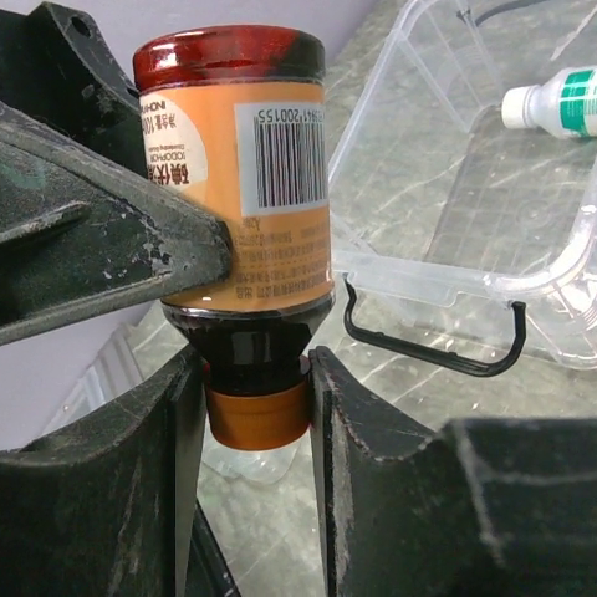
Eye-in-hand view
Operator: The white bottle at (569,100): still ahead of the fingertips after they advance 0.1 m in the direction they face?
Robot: yes
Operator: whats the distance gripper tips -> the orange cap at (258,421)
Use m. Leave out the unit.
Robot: 0.031
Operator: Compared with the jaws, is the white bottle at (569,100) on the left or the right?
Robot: right
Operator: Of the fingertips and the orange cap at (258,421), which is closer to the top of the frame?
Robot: the fingertips
